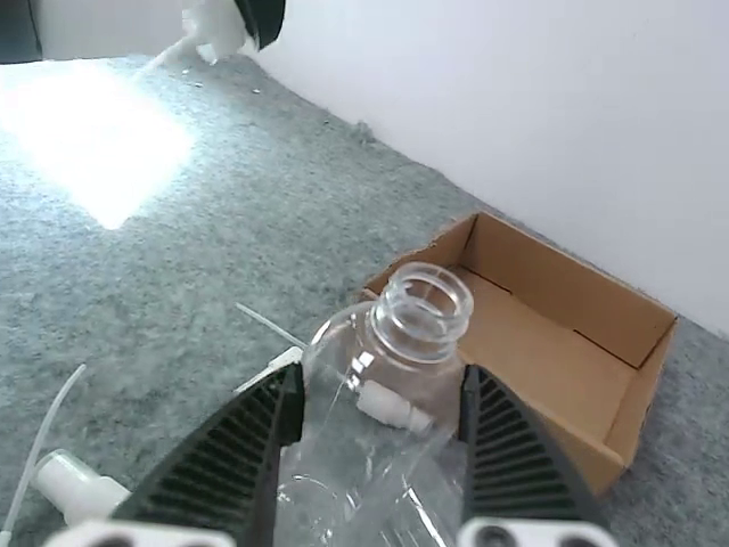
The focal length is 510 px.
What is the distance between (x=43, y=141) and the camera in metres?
0.404

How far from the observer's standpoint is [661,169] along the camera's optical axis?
1.336ft

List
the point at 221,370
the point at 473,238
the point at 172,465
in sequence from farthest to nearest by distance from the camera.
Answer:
the point at 473,238, the point at 221,370, the point at 172,465

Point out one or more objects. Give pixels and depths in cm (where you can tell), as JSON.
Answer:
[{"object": "open cardboard box", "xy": [547, 331], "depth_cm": 36.2}, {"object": "clear bottle", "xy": [387, 343]}]

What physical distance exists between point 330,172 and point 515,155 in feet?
0.567

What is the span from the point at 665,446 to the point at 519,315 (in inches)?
4.65

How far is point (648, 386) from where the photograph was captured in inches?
11.68

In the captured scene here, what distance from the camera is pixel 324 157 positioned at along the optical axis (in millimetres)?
482

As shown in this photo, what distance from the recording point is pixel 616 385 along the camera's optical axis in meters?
0.337

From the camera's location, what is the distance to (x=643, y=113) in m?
0.400

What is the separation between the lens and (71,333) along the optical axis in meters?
0.276

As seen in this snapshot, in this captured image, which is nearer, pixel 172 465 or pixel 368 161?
pixel 172 465

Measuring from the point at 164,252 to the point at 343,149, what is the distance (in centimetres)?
22.7

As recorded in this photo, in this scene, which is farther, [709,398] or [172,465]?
[709,398]

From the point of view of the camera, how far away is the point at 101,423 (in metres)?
0.243

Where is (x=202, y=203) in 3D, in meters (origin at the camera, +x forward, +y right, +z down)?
(0.387, -0.130, -0.053)

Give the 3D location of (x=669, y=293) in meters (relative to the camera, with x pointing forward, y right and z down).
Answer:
(0.440, 0.251, 0.016)

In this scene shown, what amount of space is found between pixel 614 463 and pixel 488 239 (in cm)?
18.0
